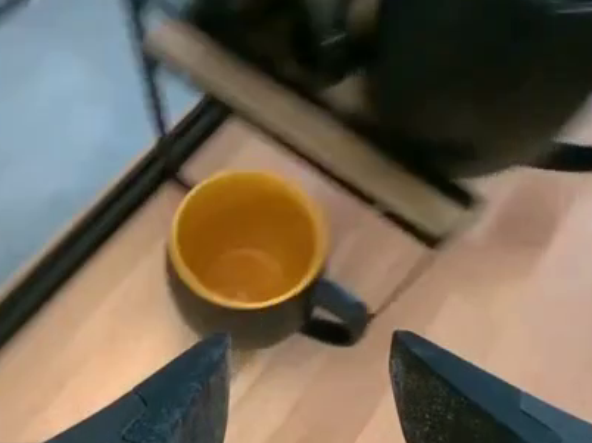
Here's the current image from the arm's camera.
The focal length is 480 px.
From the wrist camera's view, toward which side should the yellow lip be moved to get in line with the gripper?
right
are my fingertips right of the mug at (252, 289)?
yes
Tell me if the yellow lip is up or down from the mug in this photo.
up
